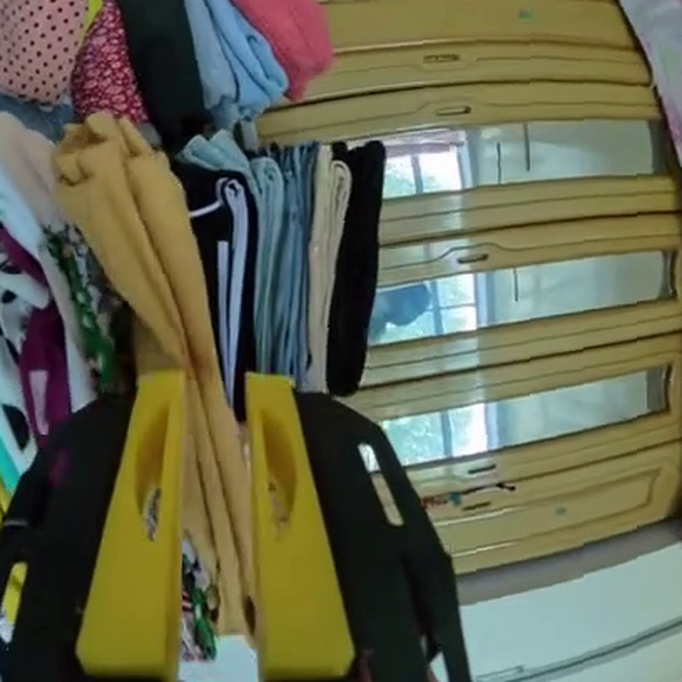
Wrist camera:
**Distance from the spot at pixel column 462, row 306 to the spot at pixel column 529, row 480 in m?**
Around 0.63 m.

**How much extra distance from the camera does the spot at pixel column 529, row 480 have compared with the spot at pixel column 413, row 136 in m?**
Around 0.31 m.

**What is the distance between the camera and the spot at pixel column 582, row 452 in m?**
Around 1.51 m.

